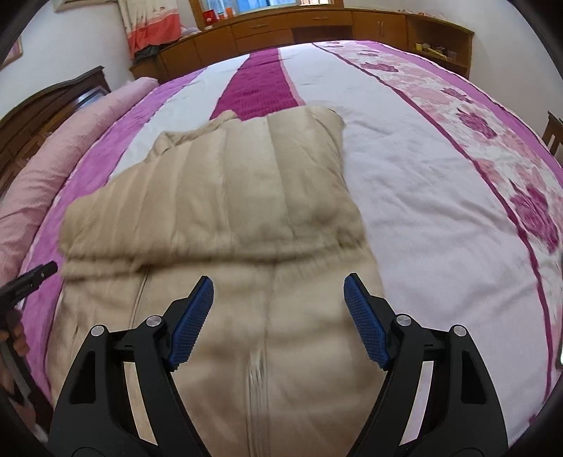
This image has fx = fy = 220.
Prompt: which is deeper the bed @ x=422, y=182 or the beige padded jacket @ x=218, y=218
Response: the bed

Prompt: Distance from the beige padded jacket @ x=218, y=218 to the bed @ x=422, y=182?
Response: 209 mm

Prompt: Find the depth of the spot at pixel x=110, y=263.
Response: 191 mm

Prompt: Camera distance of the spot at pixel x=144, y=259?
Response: 176 mm

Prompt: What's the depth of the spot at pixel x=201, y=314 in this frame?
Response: 95 mm

